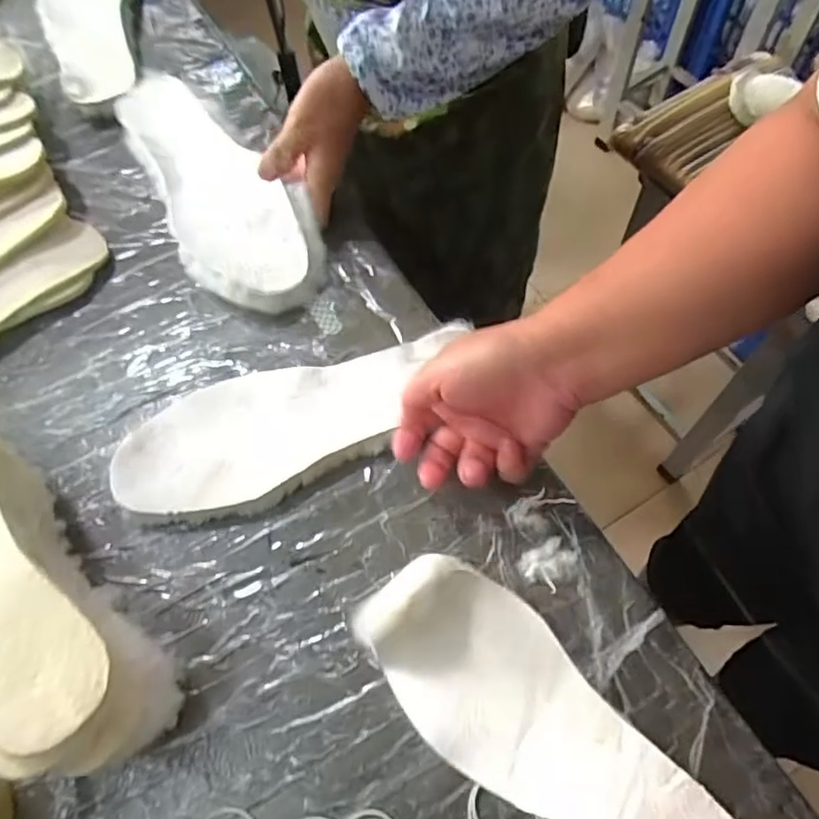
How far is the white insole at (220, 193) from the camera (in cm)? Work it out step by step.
Edges: (166, 74), (277, 315)
True span ~ 22.0 cm
Apparent span = sqrt((277 - 166)**2 + (315 - 74)**2) = 265 px
Focal length ~ 620 px
Depth = focal length * true span / apparent span = 620 * 22.0 / 265 = 51.5 cm
